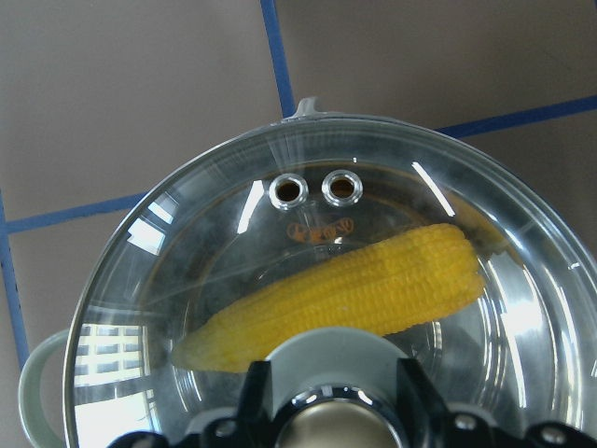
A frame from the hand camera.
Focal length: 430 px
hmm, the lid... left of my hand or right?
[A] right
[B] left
[B]
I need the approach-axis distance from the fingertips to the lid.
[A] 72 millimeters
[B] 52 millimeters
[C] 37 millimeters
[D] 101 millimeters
[A]
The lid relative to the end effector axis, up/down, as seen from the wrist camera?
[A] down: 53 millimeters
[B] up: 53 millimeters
[B]
